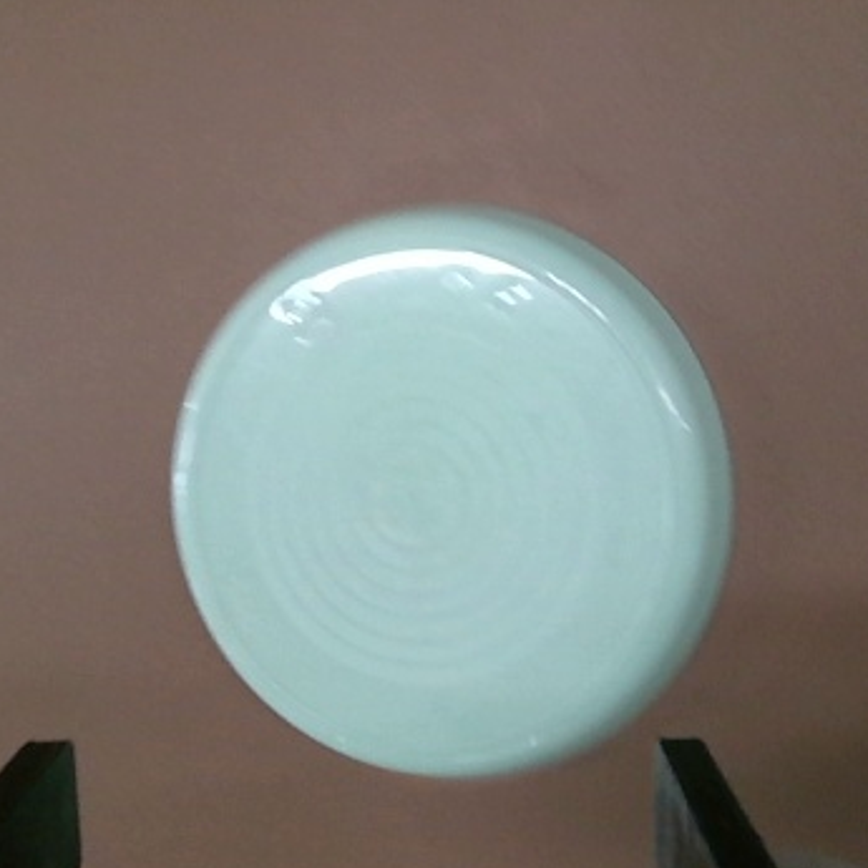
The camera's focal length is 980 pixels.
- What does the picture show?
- A shiny, pale green round plate with faint concentric rings sits against a plain brown surface, with two dark gripper fingers at the bottom corners.
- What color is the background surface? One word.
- Brown
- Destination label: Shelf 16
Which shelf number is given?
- Shelf 16
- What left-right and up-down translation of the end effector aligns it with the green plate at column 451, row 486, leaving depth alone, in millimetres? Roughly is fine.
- right 18 mm and up 22 mm
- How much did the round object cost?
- The photo can't show what it cost.
